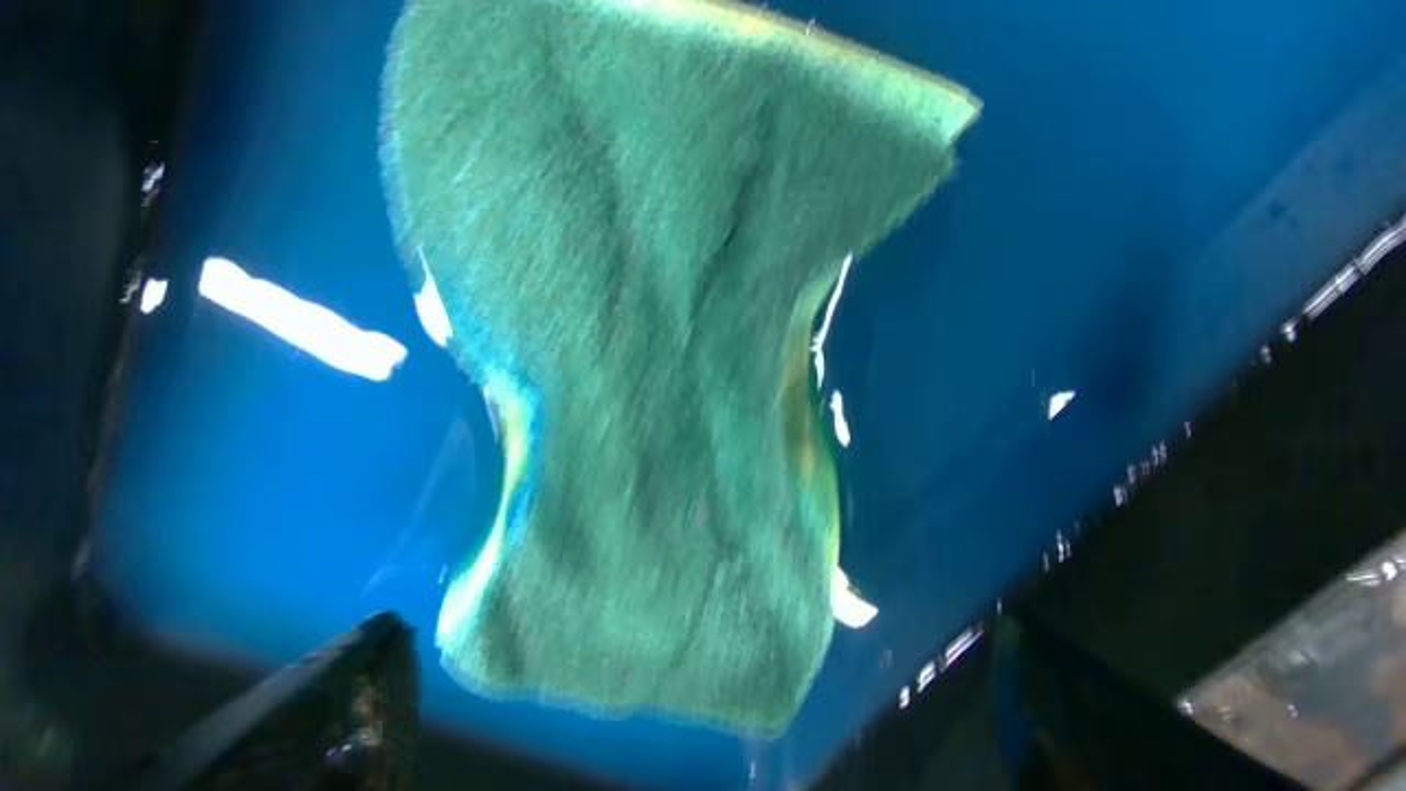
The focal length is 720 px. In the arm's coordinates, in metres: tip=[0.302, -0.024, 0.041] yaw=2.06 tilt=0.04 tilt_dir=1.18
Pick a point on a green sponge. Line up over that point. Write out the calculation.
Green sponge: pixel (651, 154)
Going straight down, the gripper lands at: (694, 558)
Offset right in the image ≈ -0.005 m
Offset up in the image ≈ 0.061 m
Image right, in the arm's axes = (cos(yaw), sin(yaw)) = (cos(2.06), sin(2.06)) = (-0.470, 0.883)
Image up, in the arm's axes = (-sin(yaw), cos(yaw)) = (-0.883, -0.470)
Move = offset right × image right + offset up × image up = -0.005 × (-0.470, 0.883) + 0.061 × (-0.883, -0.470) = (-0.052, -0.033) m
Target = tip + move = (0.302, -0.024) + (-0.052, -0.033) = (0.250, -0.057) m
Distance to move = √((-0.052)² + (-0.033)²) = 0.062 m
Already lined up (within 0.02 m)? 0.062 ≥ 0.02, so no
